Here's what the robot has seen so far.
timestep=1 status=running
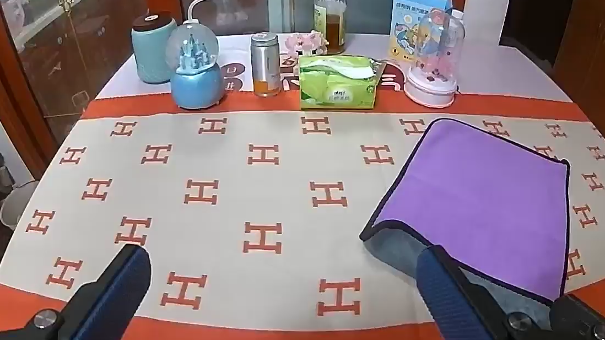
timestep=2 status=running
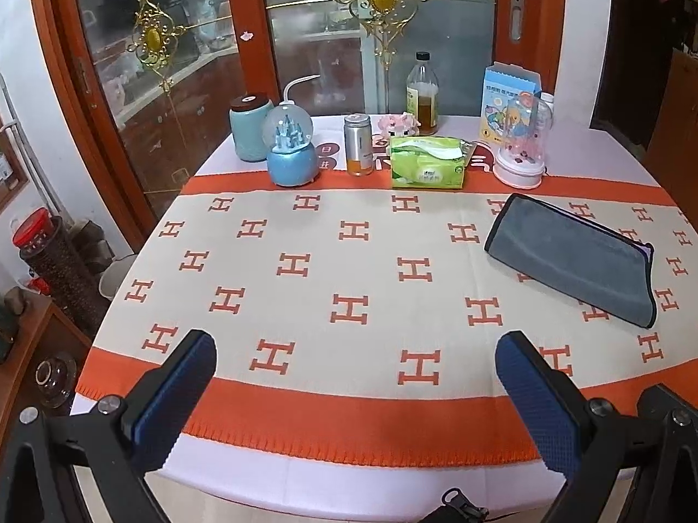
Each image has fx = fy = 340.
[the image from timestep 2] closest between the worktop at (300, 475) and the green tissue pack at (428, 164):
The worktop
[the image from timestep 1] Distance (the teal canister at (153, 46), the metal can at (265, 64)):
241 millimetres
